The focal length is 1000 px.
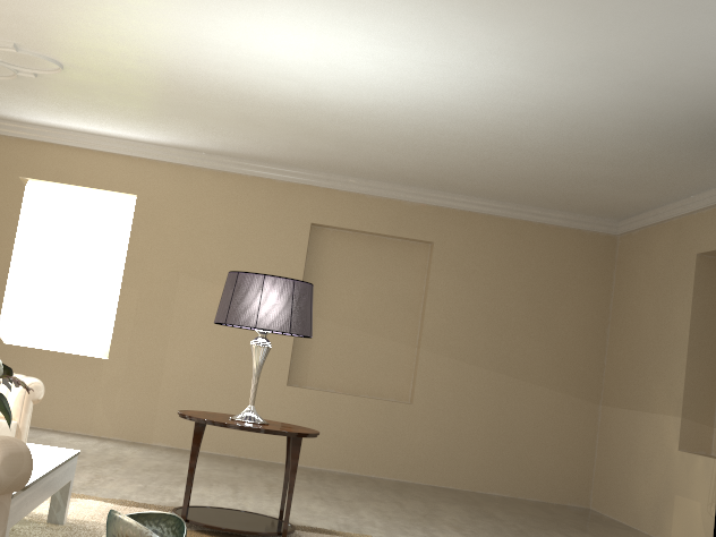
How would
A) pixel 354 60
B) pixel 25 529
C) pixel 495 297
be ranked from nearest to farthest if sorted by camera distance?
pixel 25 529, pixel 354 60, pixel 495 297

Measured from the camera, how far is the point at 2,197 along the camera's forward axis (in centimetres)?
794

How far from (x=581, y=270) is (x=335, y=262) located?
6.71ft

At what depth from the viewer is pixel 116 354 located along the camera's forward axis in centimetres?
795

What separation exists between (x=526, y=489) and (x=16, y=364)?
4193 millimetres

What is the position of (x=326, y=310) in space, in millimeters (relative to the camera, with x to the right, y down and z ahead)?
(-260, 349, 8333)

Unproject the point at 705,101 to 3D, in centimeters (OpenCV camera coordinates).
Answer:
(170, -82, 499)

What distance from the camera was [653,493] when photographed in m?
7.19

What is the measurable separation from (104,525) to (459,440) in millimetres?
4384

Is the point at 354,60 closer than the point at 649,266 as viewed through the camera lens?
Yes

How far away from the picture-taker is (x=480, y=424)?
8261 mm

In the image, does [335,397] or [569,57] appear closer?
[569,57]

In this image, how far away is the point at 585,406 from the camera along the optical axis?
8.38 meters

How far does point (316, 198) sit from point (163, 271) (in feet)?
4.53

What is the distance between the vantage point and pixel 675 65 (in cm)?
452

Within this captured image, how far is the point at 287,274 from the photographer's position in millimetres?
8167

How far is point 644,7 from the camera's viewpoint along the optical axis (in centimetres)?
392

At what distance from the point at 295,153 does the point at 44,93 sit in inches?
75.4

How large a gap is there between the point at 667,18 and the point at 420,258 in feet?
15.1

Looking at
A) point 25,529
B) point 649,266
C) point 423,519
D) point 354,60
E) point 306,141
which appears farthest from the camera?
point 649,266

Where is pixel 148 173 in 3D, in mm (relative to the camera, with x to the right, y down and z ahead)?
(-1709, -773, 8098)

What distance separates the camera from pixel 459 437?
8.23 metres

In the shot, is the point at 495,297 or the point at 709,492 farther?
the point at 495,297
